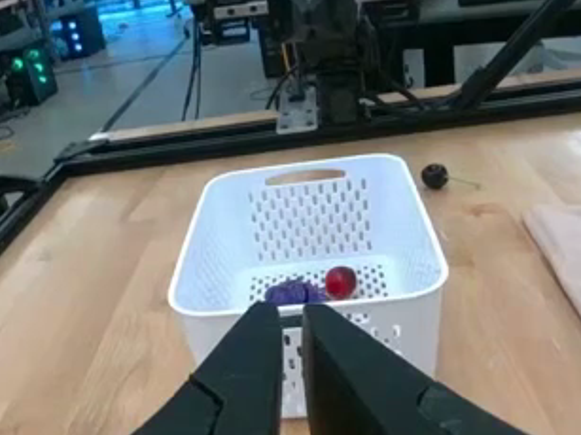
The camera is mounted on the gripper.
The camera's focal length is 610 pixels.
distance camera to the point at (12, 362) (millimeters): 439
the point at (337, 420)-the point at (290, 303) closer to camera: point at (337, 420)
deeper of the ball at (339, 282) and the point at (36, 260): point at (36, 260)
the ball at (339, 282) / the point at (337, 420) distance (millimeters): 371
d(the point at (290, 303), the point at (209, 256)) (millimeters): 66
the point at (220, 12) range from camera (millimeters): 553
